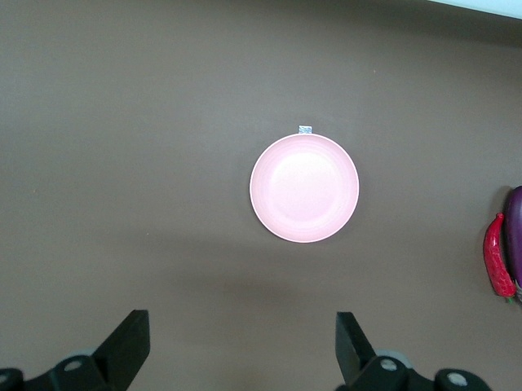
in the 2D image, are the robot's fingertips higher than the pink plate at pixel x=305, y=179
No.
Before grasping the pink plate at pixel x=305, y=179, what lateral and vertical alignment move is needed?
Just 0.087 m right and 0.061 m up.
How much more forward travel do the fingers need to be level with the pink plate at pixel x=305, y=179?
I'd say 0.433 m.
